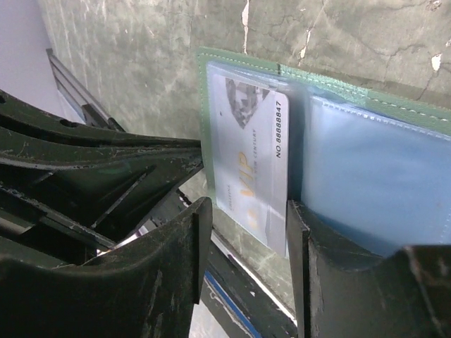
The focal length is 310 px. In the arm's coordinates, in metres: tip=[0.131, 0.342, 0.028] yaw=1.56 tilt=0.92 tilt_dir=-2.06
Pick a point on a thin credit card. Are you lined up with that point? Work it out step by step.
Thin credit card: at (248, 105)
Going straight down, the gripper lands at: (263, 199)
Error right in the picture ≈ -0.008 m
Error up in the picture ≈ 0.047 m
Picture right, in the arm's axes = (cos(yaw), sin(yaw)) = (cos(1.56), sin(1.56)) = (0.011, 1.000)
Picture up, in the arm's axes = (-sin(yaw), cos(yaw)) = (-1.000, 0.011)
Move = error right · picture right + error up · picture up = -0.008 · (0.011, 1.000) + 0.047 · (-1.000, 0.011) = (-0.047, -0.007) m
Goal = tip + move = (0.131, 0.342) + (-0.047, -0.007) = (0.084, 0.335) m
Length of the move = √((-0.047)² + (-0.007)²) = 0.048 m
Lined up (within 0.02 m)? 0.048 ≥ 0.02, so no
